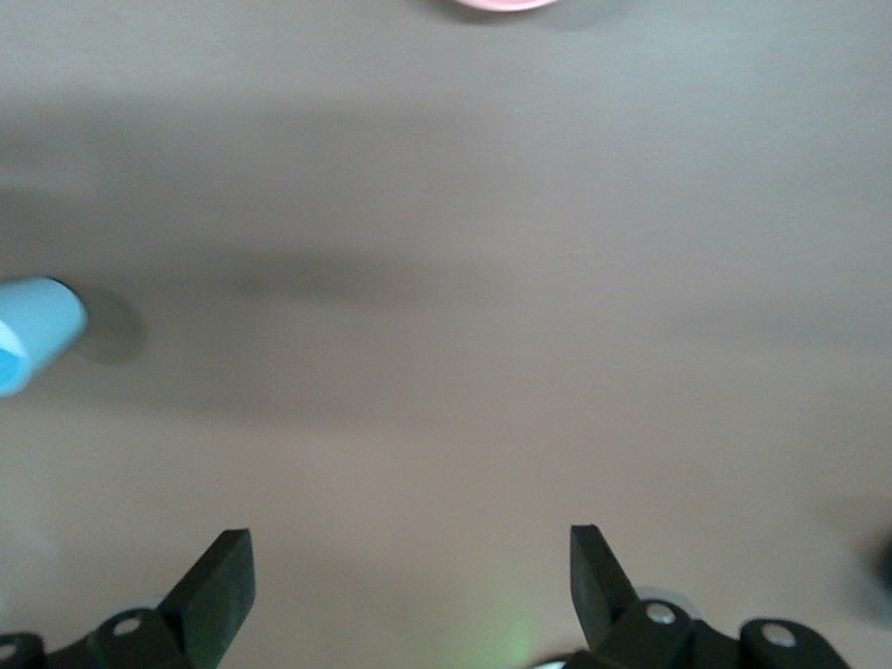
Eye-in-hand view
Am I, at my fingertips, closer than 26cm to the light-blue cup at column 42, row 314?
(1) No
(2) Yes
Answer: (1)
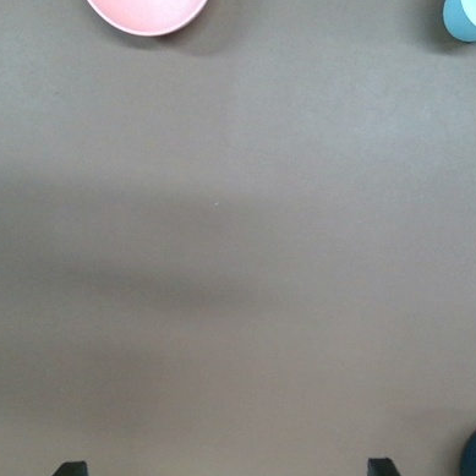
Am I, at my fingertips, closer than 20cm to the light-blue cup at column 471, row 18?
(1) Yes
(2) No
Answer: (2)
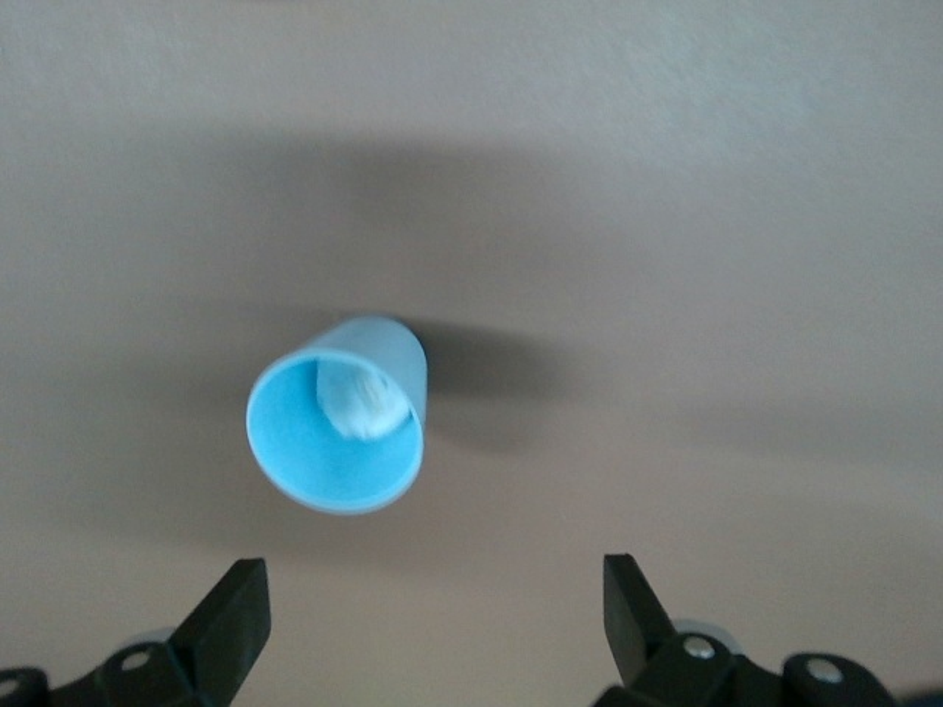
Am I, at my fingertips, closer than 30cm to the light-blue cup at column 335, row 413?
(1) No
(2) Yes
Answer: (2)
